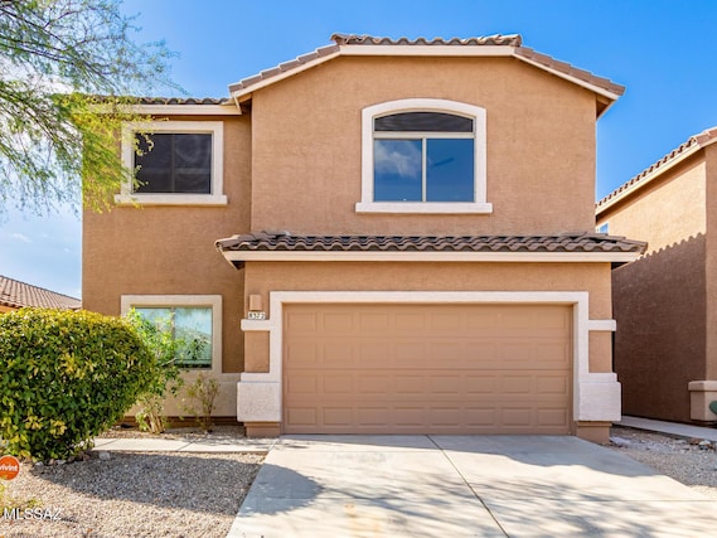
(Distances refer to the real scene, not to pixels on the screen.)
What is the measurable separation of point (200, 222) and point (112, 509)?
21.9ft

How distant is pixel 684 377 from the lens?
1265 cm

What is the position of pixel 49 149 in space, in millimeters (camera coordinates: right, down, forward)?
(-4727, -1834, 8781)

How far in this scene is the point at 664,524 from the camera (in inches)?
236

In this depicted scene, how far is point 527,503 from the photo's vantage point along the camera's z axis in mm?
6542

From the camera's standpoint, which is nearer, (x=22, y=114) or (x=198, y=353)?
(x=22, y=114)

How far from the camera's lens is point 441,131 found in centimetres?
1128

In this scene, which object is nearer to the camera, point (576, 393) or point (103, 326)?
point (103, 326)

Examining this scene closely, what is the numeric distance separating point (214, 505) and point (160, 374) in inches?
158

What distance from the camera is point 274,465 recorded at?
7864 mm

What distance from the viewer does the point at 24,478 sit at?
7.07m

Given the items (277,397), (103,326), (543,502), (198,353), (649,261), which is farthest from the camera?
(649,261)

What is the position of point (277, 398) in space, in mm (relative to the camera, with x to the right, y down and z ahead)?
(-1378, 2218, 9816)

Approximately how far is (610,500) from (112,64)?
30.3ft

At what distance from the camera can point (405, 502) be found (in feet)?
21.3

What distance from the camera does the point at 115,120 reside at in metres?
10.0

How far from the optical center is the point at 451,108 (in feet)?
36.7

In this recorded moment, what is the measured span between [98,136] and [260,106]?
316 centimetres

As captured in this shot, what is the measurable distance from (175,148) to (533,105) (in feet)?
23.9

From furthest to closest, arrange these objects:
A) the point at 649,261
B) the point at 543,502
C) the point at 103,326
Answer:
the point at 649,261 → the point at 103,326 → the point at 543,502

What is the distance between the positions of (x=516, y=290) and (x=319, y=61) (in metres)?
5.70

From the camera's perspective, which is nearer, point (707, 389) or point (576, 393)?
point (576, 393)

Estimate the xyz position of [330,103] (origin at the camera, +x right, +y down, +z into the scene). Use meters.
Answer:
(-0.54, -3.21, 11.15)
